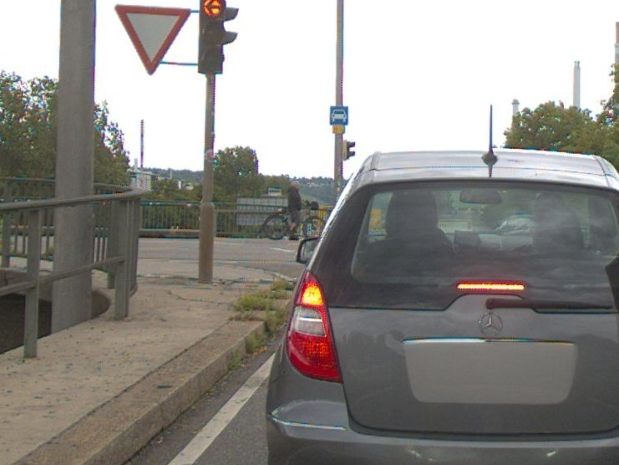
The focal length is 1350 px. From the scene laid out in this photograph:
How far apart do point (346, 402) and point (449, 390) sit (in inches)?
15.8

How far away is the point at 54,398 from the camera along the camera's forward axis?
781cm

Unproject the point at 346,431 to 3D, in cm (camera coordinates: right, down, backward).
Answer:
(14, 70, -510)

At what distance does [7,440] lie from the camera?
263 inches

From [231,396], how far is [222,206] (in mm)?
32978

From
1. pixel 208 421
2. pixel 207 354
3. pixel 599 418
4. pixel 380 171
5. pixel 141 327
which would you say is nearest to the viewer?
pixel 599 418

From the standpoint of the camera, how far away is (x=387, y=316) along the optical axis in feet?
16.7

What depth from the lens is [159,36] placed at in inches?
603

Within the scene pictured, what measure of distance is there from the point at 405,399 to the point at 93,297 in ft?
32.3

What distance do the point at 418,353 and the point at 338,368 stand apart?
1.09 feet

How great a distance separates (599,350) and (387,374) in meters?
0.80

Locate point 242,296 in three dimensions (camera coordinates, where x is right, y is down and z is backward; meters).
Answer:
(-0.68, 0.62, -14.27)

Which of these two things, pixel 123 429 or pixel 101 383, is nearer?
pixel 123 429

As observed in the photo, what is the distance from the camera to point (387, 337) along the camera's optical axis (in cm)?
511

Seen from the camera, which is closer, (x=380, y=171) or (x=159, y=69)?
(x=380, y=171)

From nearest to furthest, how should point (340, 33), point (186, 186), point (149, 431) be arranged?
point (149, 431) < point (186, 186) < point (340, 33)

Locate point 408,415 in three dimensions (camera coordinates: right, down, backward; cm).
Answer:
(37, 65, -508)

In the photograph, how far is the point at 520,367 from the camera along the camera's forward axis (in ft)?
16.5

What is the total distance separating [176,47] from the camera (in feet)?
50.8

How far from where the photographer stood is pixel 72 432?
22.1 ft

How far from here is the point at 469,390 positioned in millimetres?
5198

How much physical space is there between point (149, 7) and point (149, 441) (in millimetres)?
8961

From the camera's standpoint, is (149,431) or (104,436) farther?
(149,431)
